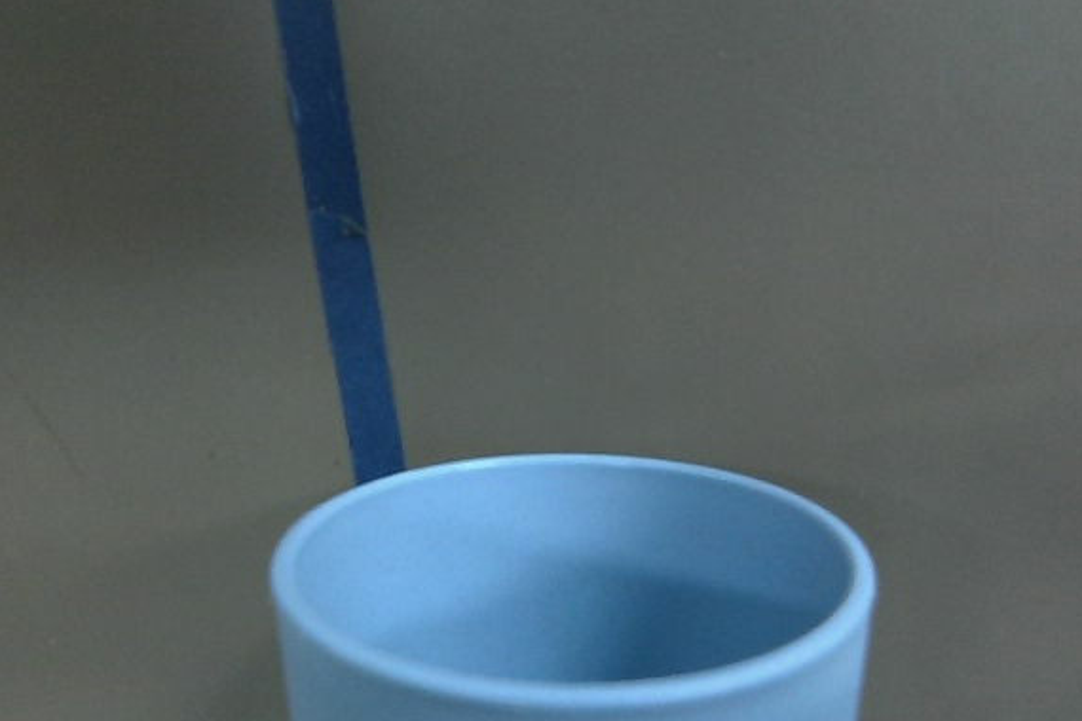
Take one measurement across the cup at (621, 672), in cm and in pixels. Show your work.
Actual size ≈ 8.2 cm
Opposite edges: (285, 672), (860, 672)
Size in the image = 860 − 285 = 575 px
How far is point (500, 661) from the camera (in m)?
0.16
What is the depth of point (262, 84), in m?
0.15
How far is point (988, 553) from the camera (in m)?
0.17
